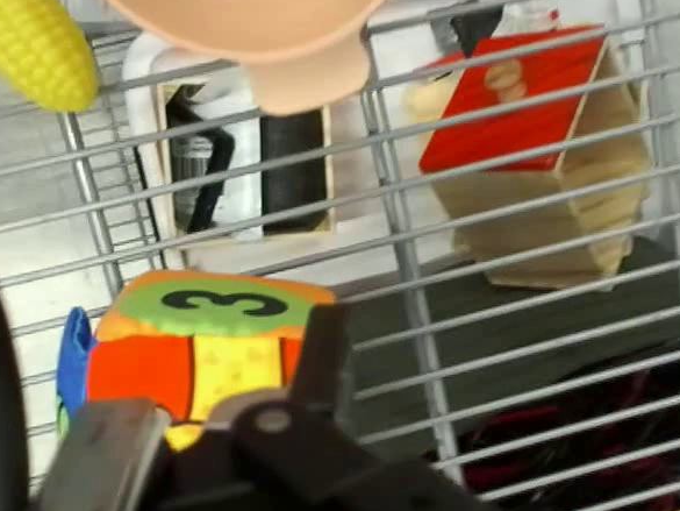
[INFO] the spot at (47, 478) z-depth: 10.9 cm
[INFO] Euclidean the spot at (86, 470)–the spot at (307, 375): 3.6 cm
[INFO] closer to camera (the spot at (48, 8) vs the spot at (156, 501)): the spot at (156, 501)
